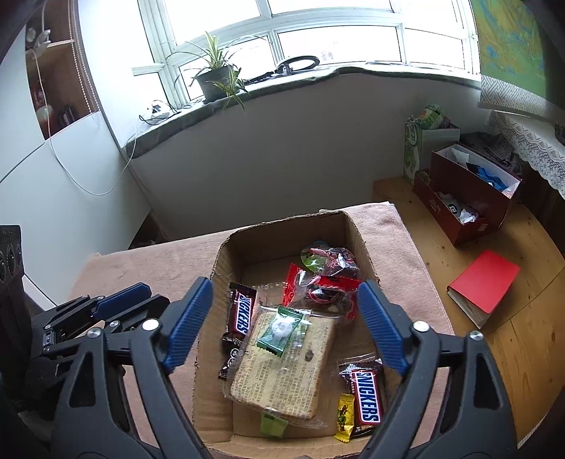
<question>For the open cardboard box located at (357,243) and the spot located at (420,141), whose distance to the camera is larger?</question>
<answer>the spot located at (420,141)</answer>
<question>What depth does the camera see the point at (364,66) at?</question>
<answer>about 0.56 m</answer>
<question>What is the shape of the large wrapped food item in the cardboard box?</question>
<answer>It is roughly rectangular with rounded corners.</answer>
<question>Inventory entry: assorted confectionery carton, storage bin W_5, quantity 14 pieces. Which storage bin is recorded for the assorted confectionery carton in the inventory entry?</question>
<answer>The recorded storage bin is W_5.</answer>
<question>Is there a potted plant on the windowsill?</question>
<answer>Yes, there is.</answer>
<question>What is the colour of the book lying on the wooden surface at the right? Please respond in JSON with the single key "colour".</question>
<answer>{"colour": "red"}</answer>
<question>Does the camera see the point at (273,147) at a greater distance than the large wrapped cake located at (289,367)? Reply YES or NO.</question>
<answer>YES</answer>
